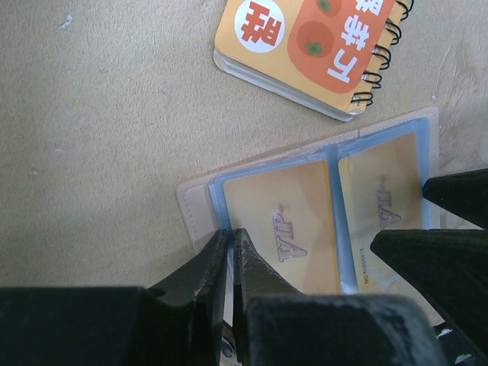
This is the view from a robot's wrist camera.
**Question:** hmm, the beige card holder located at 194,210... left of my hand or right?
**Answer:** left

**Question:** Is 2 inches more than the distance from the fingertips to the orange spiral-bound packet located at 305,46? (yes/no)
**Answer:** no

